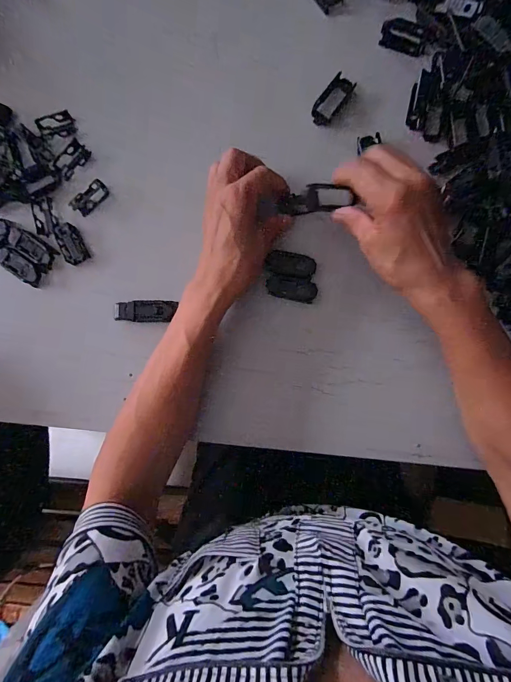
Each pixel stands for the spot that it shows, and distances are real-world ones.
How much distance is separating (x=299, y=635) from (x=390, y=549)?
82 millimetres

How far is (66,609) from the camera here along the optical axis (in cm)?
21.8

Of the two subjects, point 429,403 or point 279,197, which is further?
point 429,403

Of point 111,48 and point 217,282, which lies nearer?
point 217,282

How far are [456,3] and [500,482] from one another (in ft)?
1.425

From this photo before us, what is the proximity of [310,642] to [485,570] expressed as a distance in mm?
140

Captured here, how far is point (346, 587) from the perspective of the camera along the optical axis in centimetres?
22.1

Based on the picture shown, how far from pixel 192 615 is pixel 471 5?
527 mm

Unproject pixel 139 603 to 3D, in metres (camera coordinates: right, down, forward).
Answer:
(-0.078, 0.176, 0.234)

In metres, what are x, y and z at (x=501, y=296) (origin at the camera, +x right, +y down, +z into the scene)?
(0.236, -0.043, 0.336)

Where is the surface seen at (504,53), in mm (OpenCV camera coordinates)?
(218, -252, 306)

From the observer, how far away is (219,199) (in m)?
0.299

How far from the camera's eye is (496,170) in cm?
32.5

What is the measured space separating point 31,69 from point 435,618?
601 millimetres

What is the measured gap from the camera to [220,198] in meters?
0.299

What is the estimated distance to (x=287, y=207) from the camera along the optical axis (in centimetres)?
34.3

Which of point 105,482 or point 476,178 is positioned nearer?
point 105,482

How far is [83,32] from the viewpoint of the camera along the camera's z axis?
377mm

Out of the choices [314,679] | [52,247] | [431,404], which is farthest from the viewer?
[431,404]

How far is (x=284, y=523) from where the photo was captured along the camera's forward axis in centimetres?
28.6

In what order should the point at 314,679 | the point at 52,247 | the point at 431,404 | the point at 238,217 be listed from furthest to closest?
the point at 431,404 → the point at 52,247 → the point at 238,217 → the point at 314,679

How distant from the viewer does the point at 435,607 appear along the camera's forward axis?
0.207m

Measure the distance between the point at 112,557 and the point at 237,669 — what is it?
0.123 m
